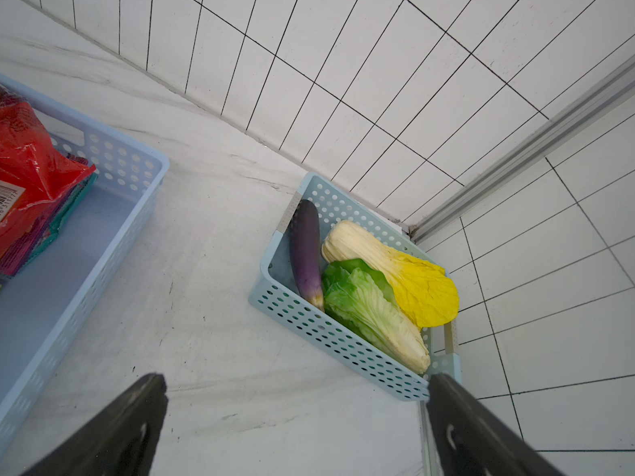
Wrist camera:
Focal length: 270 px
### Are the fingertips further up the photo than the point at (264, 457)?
yes

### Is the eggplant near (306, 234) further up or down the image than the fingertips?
up

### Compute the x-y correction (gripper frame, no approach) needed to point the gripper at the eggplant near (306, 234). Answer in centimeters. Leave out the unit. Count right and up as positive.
[1.1, -9.1]

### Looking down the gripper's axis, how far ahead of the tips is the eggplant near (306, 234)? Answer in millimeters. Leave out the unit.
295

